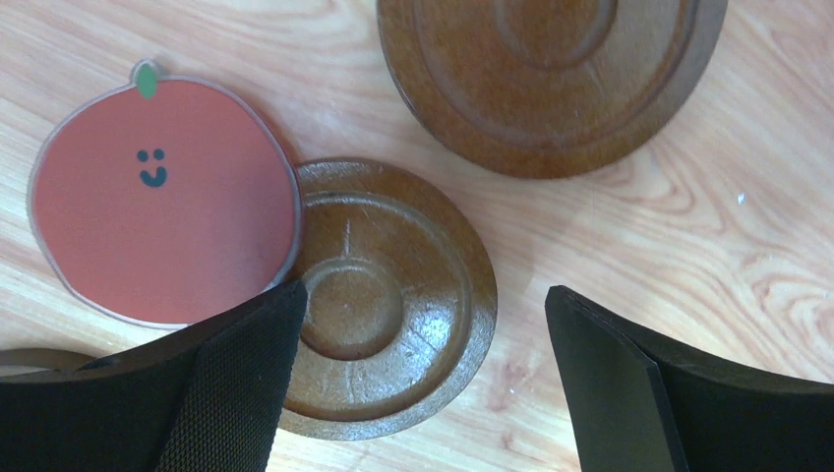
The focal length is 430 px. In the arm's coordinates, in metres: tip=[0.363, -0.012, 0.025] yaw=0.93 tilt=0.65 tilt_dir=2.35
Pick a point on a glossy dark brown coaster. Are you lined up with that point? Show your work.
Glossy dark brown coaster: pixel (392, 236)
Where the gripper would land, going straight down: (420, 287)
Offset right in the picture ≈ -0.011 m
Offset up in the picture ≈ 0.019 m
Picture right, in the arm's axes = (cos(yaw), sin(yaw)) = (cos(0.93), sin(0.93)) = (0.598, 0.802)
Picture up, in the arm's axes = (-sin(yaw), cos(yaw)) = (-0.802, 0.598)
Move = offset right × picture right + offset up × picture up = -0.011 × (0.598, 0.802) + 0.019 × (-0.802, 0.598) = (-0.022, 0.003) m
New position = tip + move = (0.363, -0.012) + (-0.022, 0.003) = (0.341, -0.009) m
Distance to move = √((-0.022)² + 0.003²) = 0.022 m
Lined up (within 0.02 m)? 0.022 ≥ 0.02, so no
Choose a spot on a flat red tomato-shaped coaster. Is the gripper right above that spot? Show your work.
Flat red tomato-shaped coaster: pixel (163, 203)
Where the gripper would land, going straight down: (420, 287)
Offset right in the picture ≈ -0.087 m
Offset up in the picture ≈ 0.031 m
Picture right, in the arm's axes = (cos(yaw), sin(yaw)) = (cos(0.93), sin(0.93)) = (0.598, 0.802)
Picture up, in the arm's axes = (-sin(yaw), cos(yaw)) = (-0.802, 0.598)
Move = offset right × picture right + offset up × picture up = -0.087 × (0.598, 0.802) + 0.031 × (-0.802, 0.598) = (-0.077, -0.051) m
New position = tip + move = (0.363, -0.012) + (-0.077, -0.051) = (0.286, -0.063) m
Distance to move = √((-0.077)² + (-0.051)²) = 0.092 m
Lined up (within 0.02 m)? 0.092 ≥ 0.02, so no
